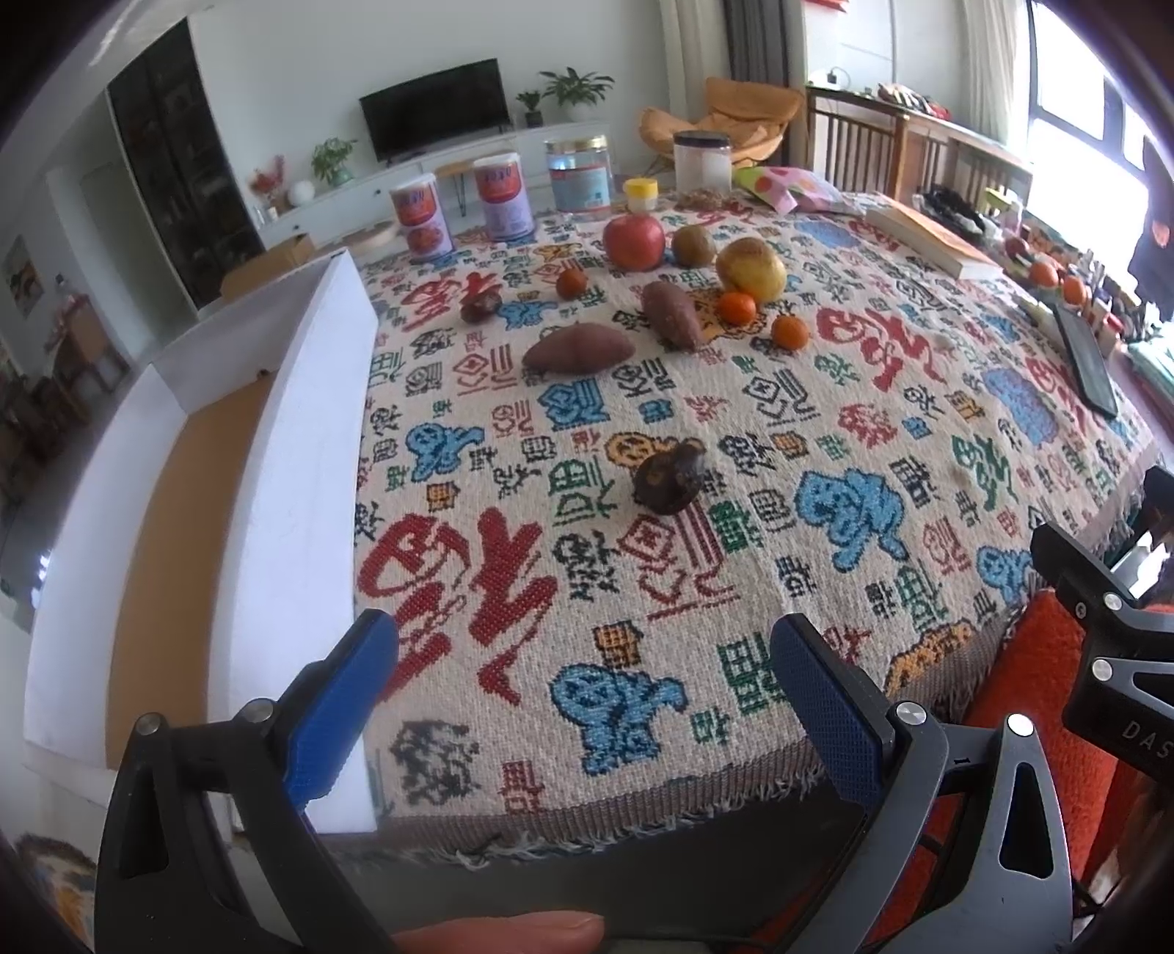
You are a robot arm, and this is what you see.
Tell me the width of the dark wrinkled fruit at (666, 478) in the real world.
4.2 cm
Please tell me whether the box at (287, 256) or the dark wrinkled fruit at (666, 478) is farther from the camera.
The box
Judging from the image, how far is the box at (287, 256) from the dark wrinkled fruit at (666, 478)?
283.7 cm
